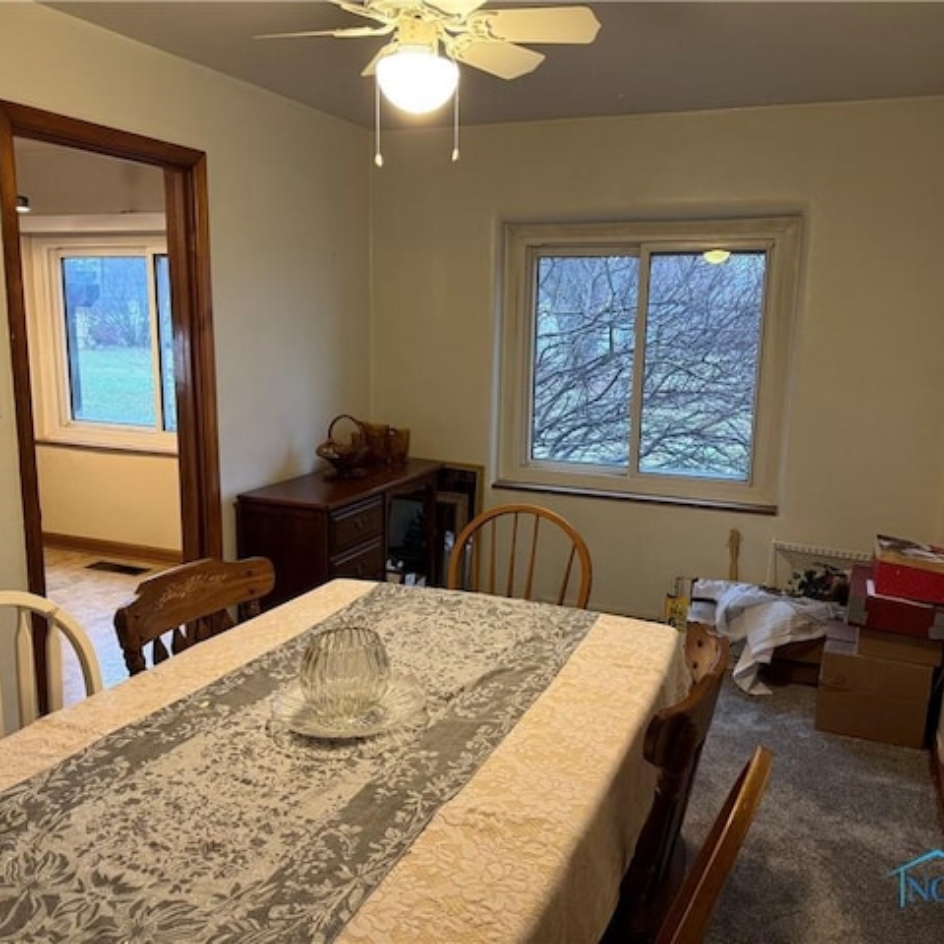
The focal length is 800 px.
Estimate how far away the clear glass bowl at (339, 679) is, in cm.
147.5
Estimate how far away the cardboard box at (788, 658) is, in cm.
324.4
